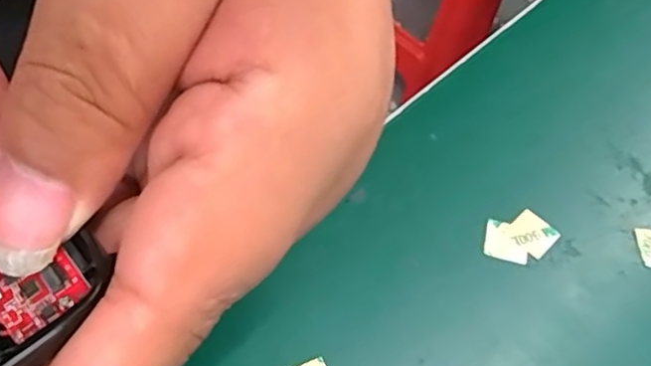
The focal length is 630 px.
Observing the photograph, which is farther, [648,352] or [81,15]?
[648,352]

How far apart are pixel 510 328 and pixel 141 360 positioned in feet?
0.522

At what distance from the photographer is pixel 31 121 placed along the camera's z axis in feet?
0.314

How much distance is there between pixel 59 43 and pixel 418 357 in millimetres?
160

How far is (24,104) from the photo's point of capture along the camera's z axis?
95 millimetres

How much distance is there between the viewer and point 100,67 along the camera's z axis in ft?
0.305

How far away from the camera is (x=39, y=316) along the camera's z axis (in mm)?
100

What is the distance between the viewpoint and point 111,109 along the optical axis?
96mm

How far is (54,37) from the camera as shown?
0.092 m

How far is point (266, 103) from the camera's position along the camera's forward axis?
9.3 cm

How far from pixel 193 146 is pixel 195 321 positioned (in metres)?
0.027

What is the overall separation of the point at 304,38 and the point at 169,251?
0.124ft

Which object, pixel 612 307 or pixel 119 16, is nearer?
pixel 119 16

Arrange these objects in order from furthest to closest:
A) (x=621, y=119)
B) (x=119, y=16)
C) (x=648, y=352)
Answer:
(x=621, y=119)
(x=648, y=352)
(x=119, y=16)

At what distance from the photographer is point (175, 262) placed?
9.0 centimetres

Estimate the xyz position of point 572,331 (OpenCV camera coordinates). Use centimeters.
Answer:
(8.4, 5.1, 22.2)

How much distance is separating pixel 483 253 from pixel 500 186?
0.097ft

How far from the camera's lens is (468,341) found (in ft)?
0.710

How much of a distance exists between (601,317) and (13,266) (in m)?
0.196

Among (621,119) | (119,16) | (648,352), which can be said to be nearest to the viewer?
(119,16)

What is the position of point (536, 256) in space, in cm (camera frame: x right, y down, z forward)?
(7.6, 2.7, 23.6)

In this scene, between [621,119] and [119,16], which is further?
[621,119]

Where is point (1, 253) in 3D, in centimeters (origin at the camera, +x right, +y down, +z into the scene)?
(-5.4, 1.2, 9.9)
